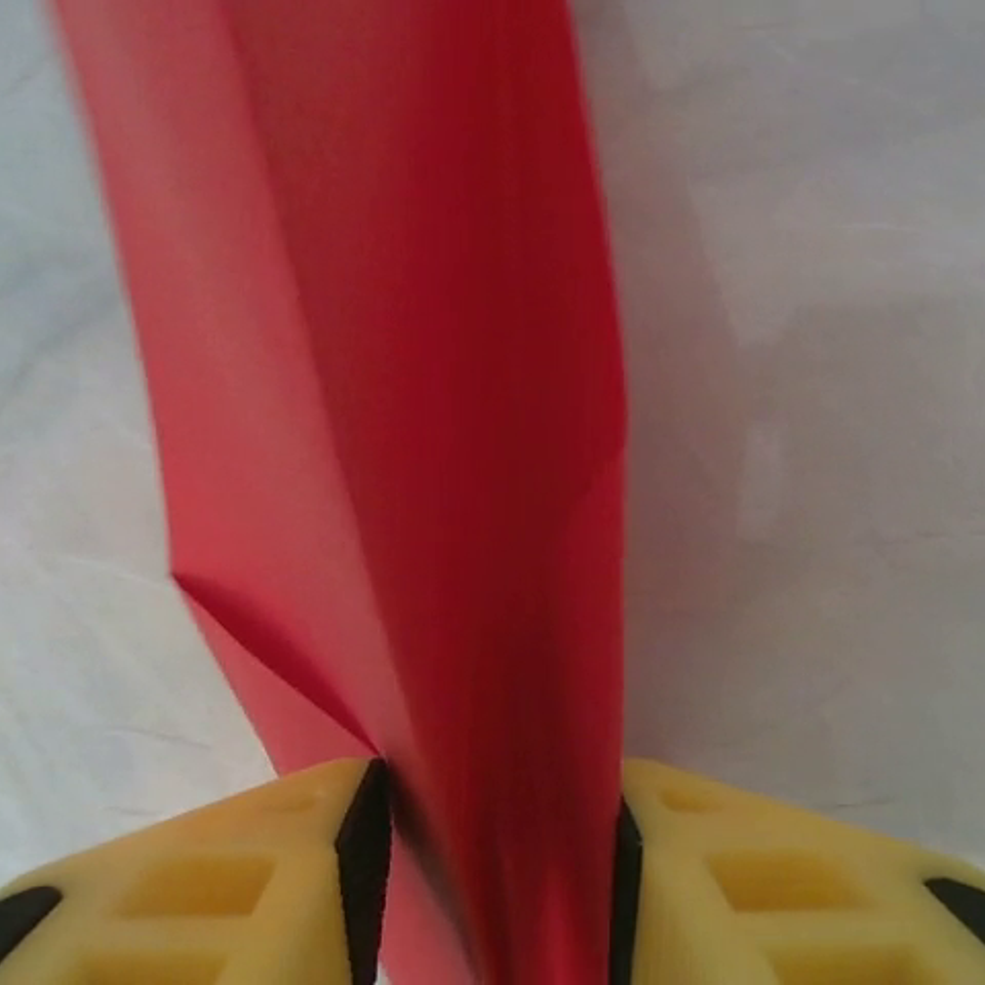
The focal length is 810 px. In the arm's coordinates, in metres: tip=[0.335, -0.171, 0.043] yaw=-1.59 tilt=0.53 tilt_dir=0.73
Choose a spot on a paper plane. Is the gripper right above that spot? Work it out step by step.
Paper plane: at (411, 411)
Spot straight below the gripper: (497, 788)
Error right in the picture ≈ -0.015 m
Error up in the picture ≈ 0.046 m
Picture right, in the arm's axes = (cos(yaw), sin(yaw)) = (cos(-1.59), sin(-1.59)) = (-0.019, -1.000)
Picture up, in the arm's axes = (-sin(yaw), cos(yaw)) = (1.000, -0.019)
Move = error right * picture right + error up * picture up = -0.015 * (-0.019, -1.000) + 0.046 * (1.000, -0.019) = (0.046, 0.014) m
Goal = tip + move = (0.335, -0.171) + (0.046, 0.014) = (0.381, -0.157) m
Length of the move = sqrt(0.046^2 + 0.014^2) = 0.048 m
Lined up (within 0.02 m)? 0.048 >= 0.02, so no
